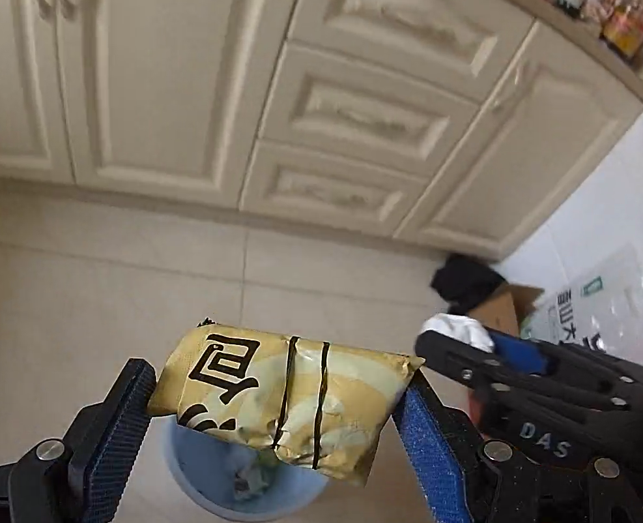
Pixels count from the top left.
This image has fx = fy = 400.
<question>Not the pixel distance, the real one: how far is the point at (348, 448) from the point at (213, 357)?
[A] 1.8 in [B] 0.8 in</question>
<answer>A</answer>
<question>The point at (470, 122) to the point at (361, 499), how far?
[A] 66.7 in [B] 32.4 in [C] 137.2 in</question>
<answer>B</answer>
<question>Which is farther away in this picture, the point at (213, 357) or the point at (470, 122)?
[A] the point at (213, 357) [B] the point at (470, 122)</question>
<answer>B</answer>
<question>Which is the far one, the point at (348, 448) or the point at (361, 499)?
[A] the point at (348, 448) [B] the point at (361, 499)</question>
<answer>B</answer>
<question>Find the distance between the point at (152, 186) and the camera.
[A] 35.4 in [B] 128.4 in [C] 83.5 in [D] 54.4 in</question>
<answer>A</answer>
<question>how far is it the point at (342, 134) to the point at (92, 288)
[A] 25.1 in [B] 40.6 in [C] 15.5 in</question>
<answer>A</answer>
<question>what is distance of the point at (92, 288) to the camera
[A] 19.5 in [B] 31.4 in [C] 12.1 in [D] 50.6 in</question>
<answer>B</answer>
